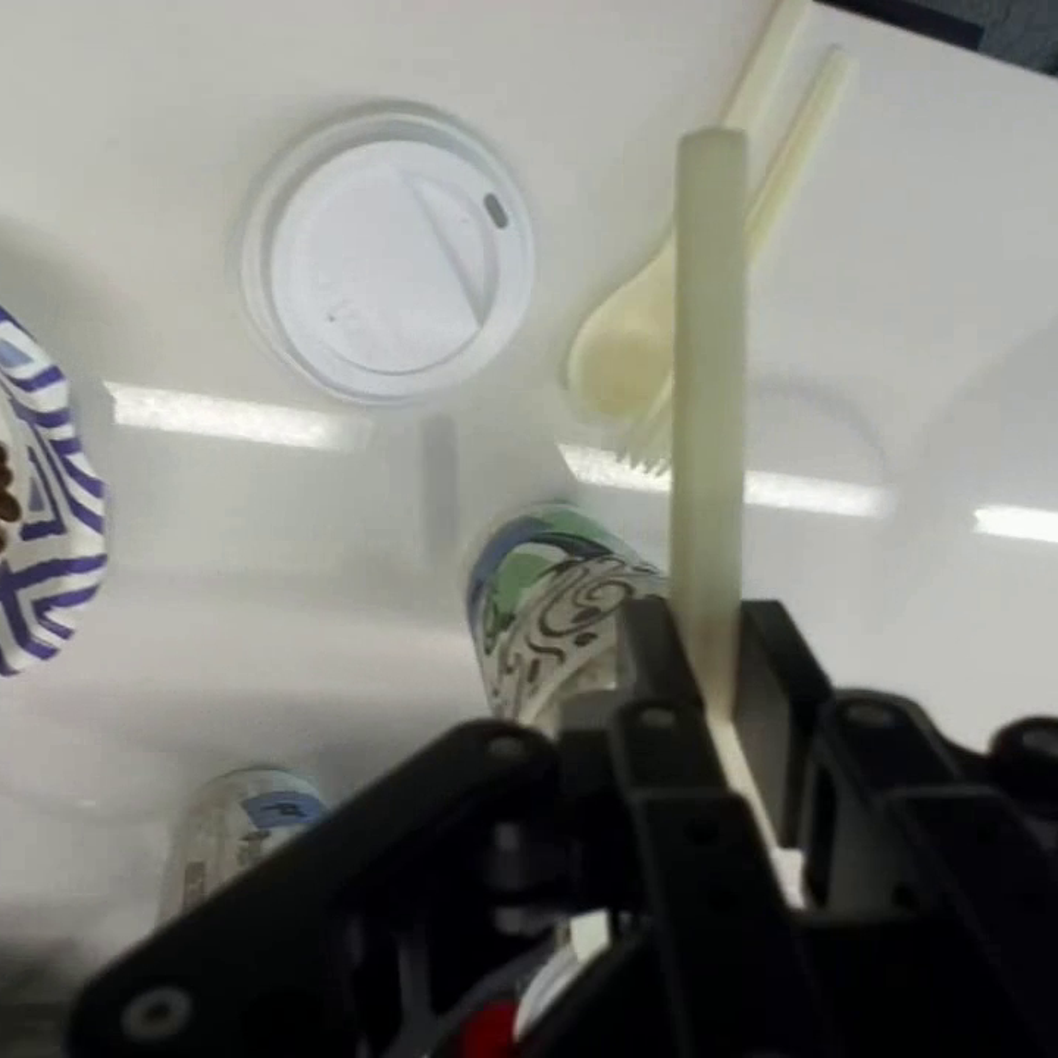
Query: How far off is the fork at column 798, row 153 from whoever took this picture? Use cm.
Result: 35.5 centimeters
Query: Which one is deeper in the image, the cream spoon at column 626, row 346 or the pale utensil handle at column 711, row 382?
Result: the cream spoon
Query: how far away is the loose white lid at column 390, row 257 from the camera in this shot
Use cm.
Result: 31.7 centimeters
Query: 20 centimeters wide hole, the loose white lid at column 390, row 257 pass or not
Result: yes
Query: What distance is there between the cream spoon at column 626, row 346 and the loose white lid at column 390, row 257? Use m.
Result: 0.088 meters
